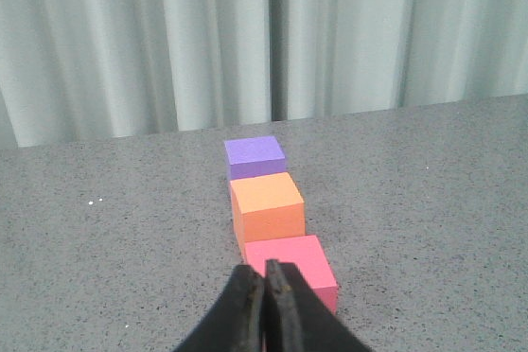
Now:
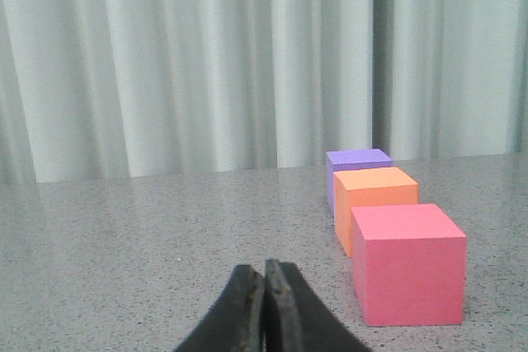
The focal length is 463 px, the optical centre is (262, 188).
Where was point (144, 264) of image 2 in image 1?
[50, 288]
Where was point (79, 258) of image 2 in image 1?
out of view
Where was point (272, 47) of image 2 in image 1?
[162, 5]
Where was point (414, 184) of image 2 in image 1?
[301, 201]
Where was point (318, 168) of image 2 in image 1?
[218, 132]
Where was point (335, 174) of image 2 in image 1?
[231, 184]
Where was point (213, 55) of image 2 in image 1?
[96, 16]
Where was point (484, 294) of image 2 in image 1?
[354, 305]
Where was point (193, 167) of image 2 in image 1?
[88, 130]
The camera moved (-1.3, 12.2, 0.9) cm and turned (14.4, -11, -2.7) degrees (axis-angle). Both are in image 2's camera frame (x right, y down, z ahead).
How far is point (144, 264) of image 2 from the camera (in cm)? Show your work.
In image 1: (50, 288)
Lens distortion: small
With the camera's turn undone = (50, 288) rotated by (-14.4, 11, 2.7) degrees = (130, 399)
Shift in y = 399 - 264 = 135 px
Pixels from centre = 399 - 188 = 211 px
Depth = (focal length * move down - pixels from centre * move ahead) / shift = (463 * 12.2 - 211 * 0.9) / 135 = (5648.6 - 189.9) / 135 = 5458.7 / 135 = 40.4 cm
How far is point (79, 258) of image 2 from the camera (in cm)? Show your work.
In image 1: out of view, so can't triangulate
Depth ≈ 43.0 cm
